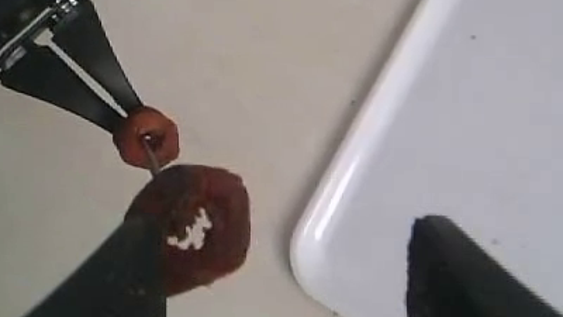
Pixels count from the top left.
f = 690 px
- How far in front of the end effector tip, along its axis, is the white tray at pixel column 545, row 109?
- Roughly 262 mm.
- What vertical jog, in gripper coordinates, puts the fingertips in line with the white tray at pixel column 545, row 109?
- 83 mm down.
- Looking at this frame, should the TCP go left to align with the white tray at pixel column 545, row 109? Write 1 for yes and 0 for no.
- 0
